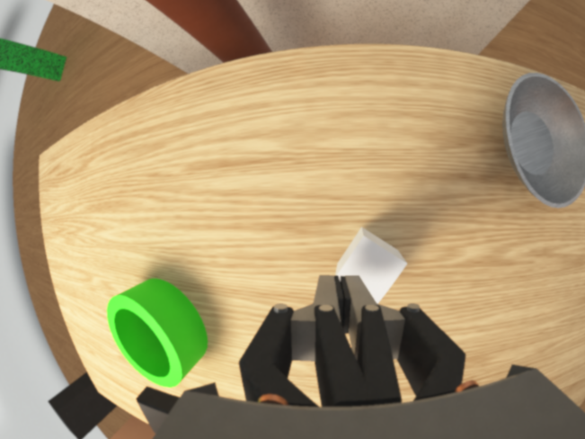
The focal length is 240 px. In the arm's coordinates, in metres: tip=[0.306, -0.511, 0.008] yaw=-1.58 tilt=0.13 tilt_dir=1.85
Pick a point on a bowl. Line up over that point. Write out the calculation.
Bowl: pixel (546, 139)
Where the gripper would land: (340, 276)
Offset right in the picture ≈ 0.173 m
Offset up in the picture ≈ 0.108 m
Picture right, in the arm's axes = (cos(yaw), sin(yaw)) = (cos(-1.58), sin(-1.58)) = (-0.009, -1.000)
Picture up, in the arm's axes = (-sin(yaw), cos(yaw)) = (1.000, -0.009)
Move = offset right · picture right + offset up · picture up = 0.173 · (-0.009, -1.000) + 0.108 · (1.000, -0.009) = (0.106, -0.174) m
Goal = tip + move = (0.306, -0.511) + (0.106, -0.174) = (0.412, -0.685) m
Distance to move = √(0.106² + (-0.174)²) = 0.204 m
Lined up to begin with (within 0.02 m)? 0.204 ≥ 0.02, so no
